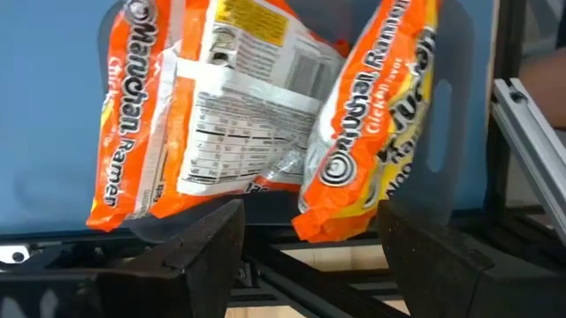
<question>How close are the fingertips to the packet near 366,131, distance-wise?</question>
<answer>3.8 cm</answer>
